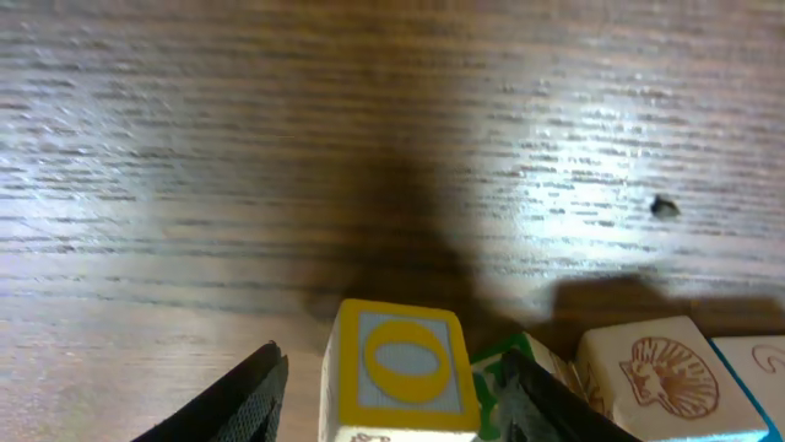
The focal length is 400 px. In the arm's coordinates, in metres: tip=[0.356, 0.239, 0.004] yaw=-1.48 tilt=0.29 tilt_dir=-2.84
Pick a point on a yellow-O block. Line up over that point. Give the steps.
Yellow-O block: at (399, 356)
Where the gripper would land: (385, 322)
Gap right in the image ≈ 0.002 m
Gap up in the image ≈ 0.013 m (as if seen from straight overhead; perspective puts the point's pixel below the landing spot)
Image right, in the arm's axes = (cos(yaw), sin(yaw)) = (cos(-1.48), sin(-1.48)) = (0.091, -0.996)
Image up, in the arm's axes = (-sin(yaw), cos(yaw)) = (0.996, 0.091)
Move = gap right × image right + gap up × image up = 0.002 × (0.091, -0.996) + 0.013 × (0.996, 0.091) = (0.013, -0.001) m
Goal = tip + move = (0.356, 0.239) + (0.013, -0.001) = (0.369, 0.238) m
Distance to move = √(0.013² + (-0.001)²) = 0.013 m
Lined up before the move (within 0.02 m)? 0.013 < 0.02, so yes
